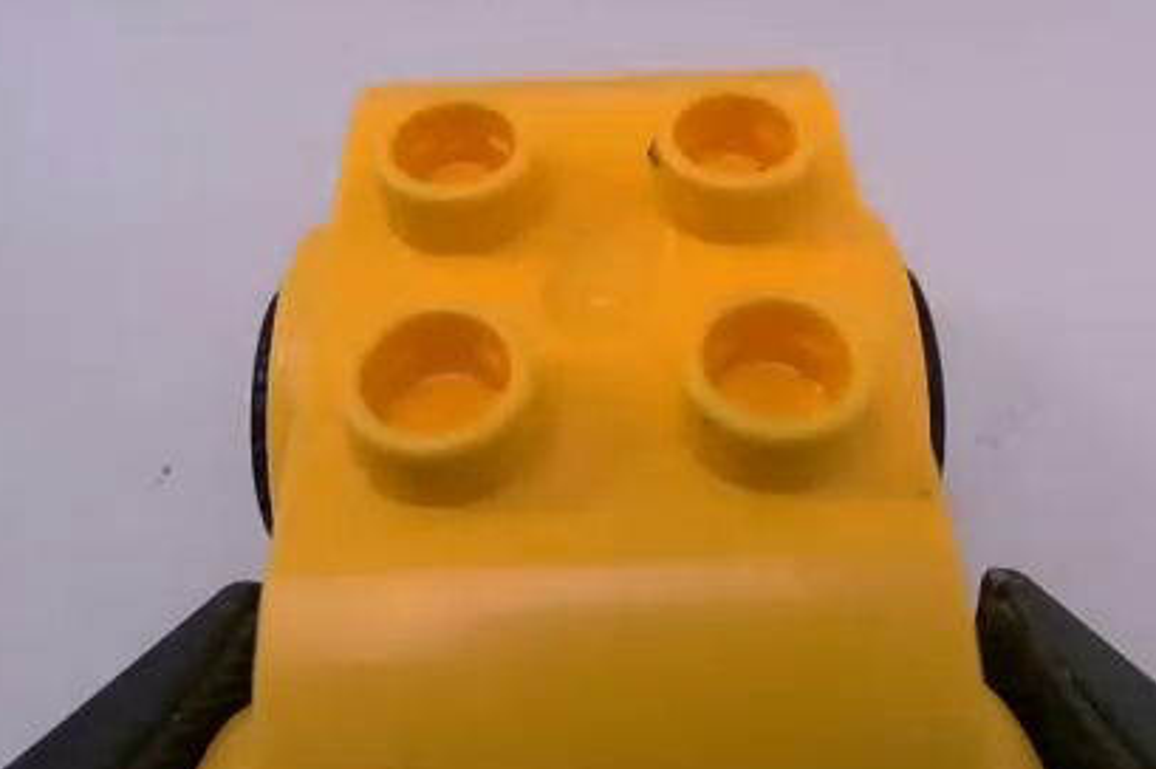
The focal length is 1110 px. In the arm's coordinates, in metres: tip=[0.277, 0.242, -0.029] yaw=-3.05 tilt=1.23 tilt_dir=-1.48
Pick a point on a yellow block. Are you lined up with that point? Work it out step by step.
Yellow block: at (617, 612)
Going straight down, the gripper lands at: (624, 642)
Error right in the picture ≈ -0.001 m
Error up in the picture ≈ -0.017 m (measured parallel to the ground, though from here the point appears above the landing spot)
Picture right, in the arm's axes = (cos(yaw), sin(yaw)) = (cos(-3.05), sin(-3.05)) = (-0.996, -0.091)
Picture up, in the arm's axes = (-sin(yaw), cos(yaw)) = (0.091, -0.996)
Move = error right × picture right + error up × picture up = -0.001 × (-0.996, -0.091) + (-0.017) × (0.091, -0.996) = (-0.001, 0.017) m
New position = tip + move = (0.277, 0.242) + (-0.001, 0.017) = (0.276, 0.259) m
Distance to move = √((-0.001)² + 0.017²) = 0.017 m
Lined up (within 0.02 m)? 0.017 < 0.02, so yes
